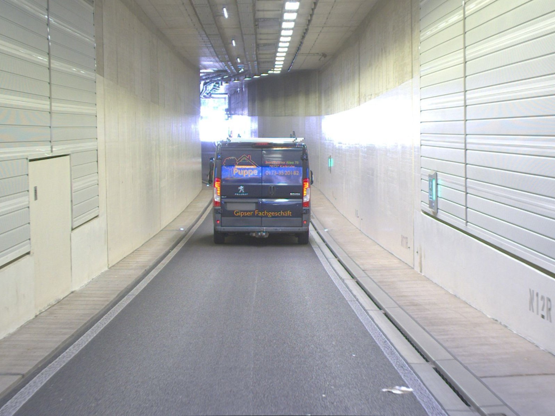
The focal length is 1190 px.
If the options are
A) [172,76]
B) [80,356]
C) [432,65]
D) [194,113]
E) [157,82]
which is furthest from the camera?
[194,113]

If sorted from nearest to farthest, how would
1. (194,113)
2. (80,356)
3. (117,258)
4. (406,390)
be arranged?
(406,390) → (80,356) → (117,258) → (194,113)

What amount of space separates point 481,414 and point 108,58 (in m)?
11.5

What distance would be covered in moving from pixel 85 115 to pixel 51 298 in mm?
3354

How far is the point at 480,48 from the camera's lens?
13.4 meters

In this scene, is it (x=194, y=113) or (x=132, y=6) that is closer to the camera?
(x=132, y=6)

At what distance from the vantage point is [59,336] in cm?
1151

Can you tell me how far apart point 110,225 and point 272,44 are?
1637cm

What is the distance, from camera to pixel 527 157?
36.5 ft

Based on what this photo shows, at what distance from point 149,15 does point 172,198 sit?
246 inches

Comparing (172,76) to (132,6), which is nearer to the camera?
(132,6)

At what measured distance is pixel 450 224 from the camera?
16.2m

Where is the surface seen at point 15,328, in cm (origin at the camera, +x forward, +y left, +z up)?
(1127, 249, -113)

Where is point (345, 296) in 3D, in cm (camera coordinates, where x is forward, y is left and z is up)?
(1584, -91, -118)

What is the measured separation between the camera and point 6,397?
8.31m

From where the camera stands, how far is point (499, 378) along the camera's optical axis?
9.24 m

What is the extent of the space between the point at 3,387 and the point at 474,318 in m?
6.04

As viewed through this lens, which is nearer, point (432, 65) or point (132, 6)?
point (432, 65)

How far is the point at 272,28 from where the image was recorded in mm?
26795

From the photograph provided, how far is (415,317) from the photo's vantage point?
13394 millimetres

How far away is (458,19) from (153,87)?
36.4 feet

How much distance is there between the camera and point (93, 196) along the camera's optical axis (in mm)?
16233

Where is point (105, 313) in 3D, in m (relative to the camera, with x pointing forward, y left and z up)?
(13.42, 1.94, -1.19)
